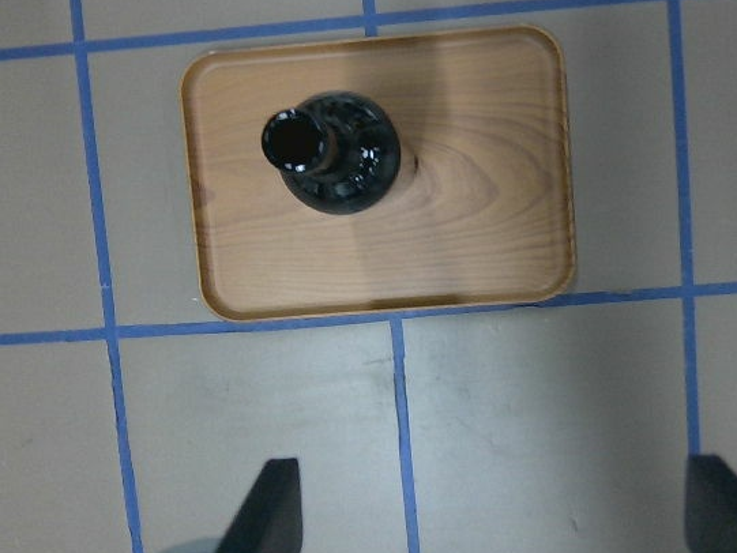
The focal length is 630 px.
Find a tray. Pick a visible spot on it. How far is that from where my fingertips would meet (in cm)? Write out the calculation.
Where the fingertips would meet: at (488, 470), depth ≈ 16.0 cm
Tray: at (480, 229), depth ≈ 51.7 cm
Forward = object depth - fingertip depth = 51.7 - 16.0 = 35.7 cm
Right of the fingertips ≈ 1.9 cm
Down from the fingertips ≈ -6.8 cm
Straight-line distance = sqrt(forward^2 + right^2 + down^2) = sqrt(35.7^2 + 1.9^2 + (-6.8)^2) = 36.4 cm
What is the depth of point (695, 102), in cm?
50.5
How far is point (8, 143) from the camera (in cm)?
52.5
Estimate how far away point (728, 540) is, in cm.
12.4
